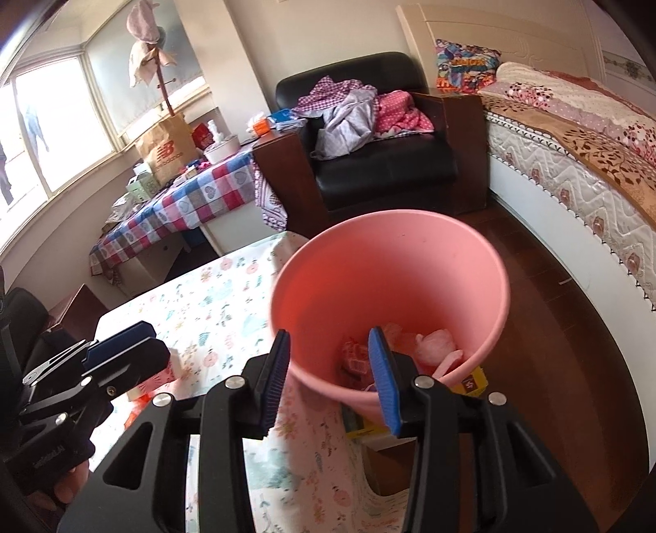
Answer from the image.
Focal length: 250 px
**Question:** what is distance between the collected trash at pixel (435, 342) and the spot at (269, 190)
A: 0.433 metres
B: 0.805 metres
C: 0.233 metres
D: 1.495 metres
**Answer:** B: 0.805 metres

**Question:** In the actual world, the table at pixel (230, 295) is how far from the spot at (178, 292)?
A: 0.133 metres
B: 0.246 metres
**Answer:** A: 0.133 metres

**Question:** How much farther into the scene does the spot at (357, 127) lie than the table at pixel (230, 295)?
A: 0.928 metres
B: 2.679 metres
C: 1.577 metres
D: 0.547 metres
**Answer:** D: 0.547 metres

**Question:** Depth estimate for the pink bin at pixel (410, 230), please.
A: 0.293 metres
B: 0.179 metres
C: 0.480 metres
D: 0.109 metres
**Answer:** A: 0.293 metres

**Question:** What depth does the camera see the spot at (178, 292) at?
A: 0.264 metres
B: 0.383 metres
**Answer:** B: 0.383 metres

**Question:** Camera-to-collected trash at pixel (435, 342) range?
A: 0.803 metres
B: 0.321 metres
C: 0.203 metres
D: 0.508 metres
**Answer:** B: 0.321 metres

**Question:** What's the distance from my viewpoint to the spot at (225, 96)?
A: 0.277 metres
B: 0.137 metres
C: 0.560 metres
D: 1.135 metres
**Answer:** D: 1.135 metres

